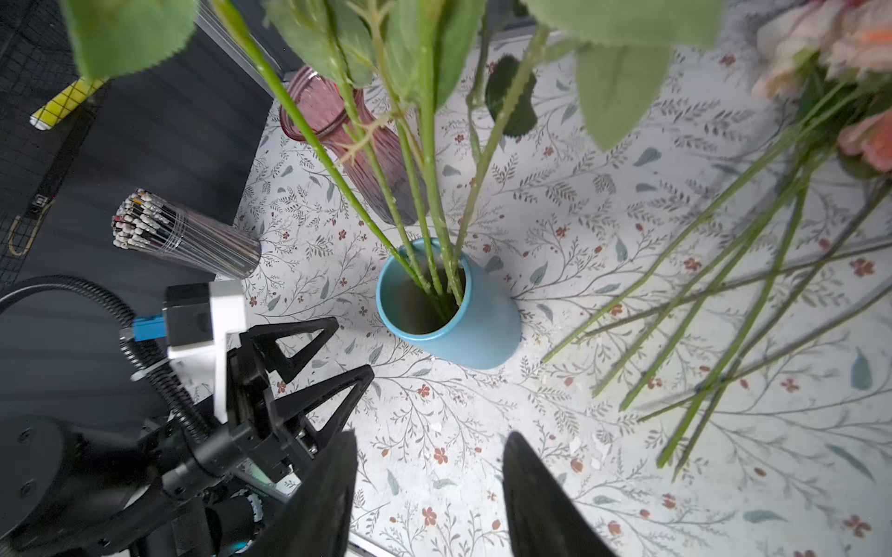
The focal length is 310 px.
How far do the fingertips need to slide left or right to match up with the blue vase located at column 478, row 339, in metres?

About 0.036 meters to the right, I think.

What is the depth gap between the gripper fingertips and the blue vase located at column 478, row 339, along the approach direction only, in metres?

0.145 meters.

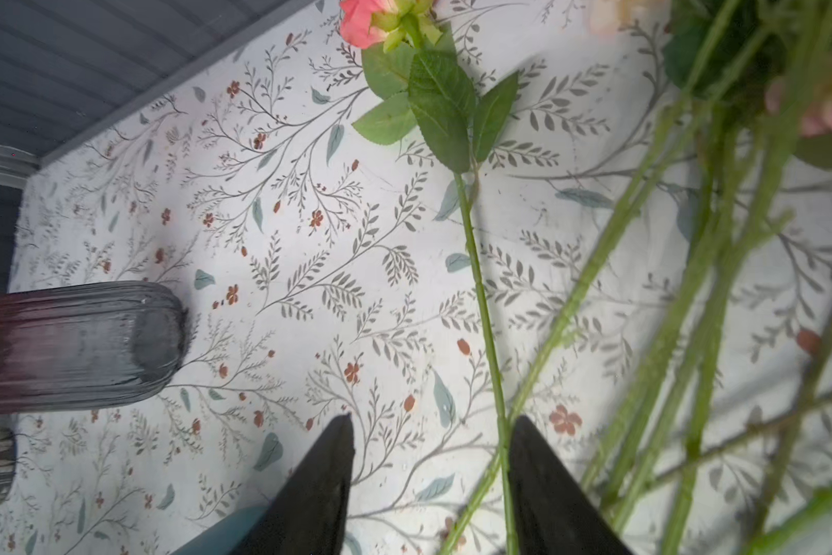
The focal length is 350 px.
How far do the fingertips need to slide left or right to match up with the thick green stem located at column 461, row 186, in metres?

About 0.015 meters to the right, I think.

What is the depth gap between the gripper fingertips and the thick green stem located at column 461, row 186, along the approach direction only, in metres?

0.144 meters.

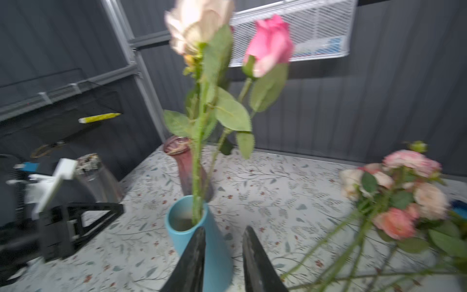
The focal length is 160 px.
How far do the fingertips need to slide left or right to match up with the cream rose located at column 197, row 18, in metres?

About 0.031 meters to the left, I think.

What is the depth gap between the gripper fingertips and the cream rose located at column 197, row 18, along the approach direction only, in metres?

0.135 meters.

